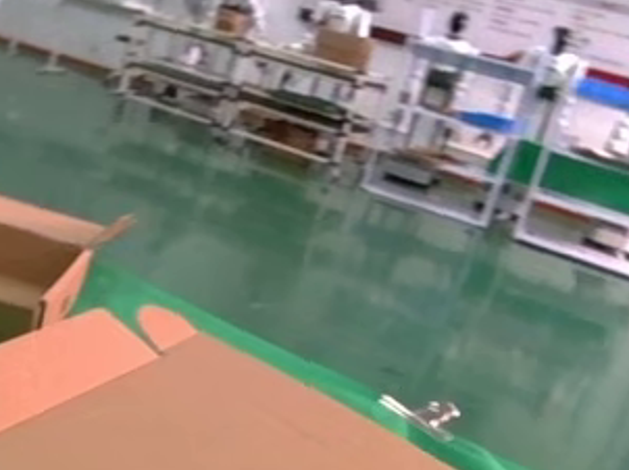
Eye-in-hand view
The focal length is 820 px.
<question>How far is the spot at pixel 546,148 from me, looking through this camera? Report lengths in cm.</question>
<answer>474.8 centimetres</answer>
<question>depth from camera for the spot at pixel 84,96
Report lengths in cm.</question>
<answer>569.1 centimetres</answer>
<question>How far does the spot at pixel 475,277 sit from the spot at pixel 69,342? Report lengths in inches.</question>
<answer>145.7 inches</answer>
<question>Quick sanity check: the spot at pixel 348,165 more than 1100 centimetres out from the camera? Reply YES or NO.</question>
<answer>NO</answer>
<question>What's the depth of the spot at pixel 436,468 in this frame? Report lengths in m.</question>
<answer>0.503 metres</answer>
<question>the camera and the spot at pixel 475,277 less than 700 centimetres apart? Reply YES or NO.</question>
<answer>YES</answer>
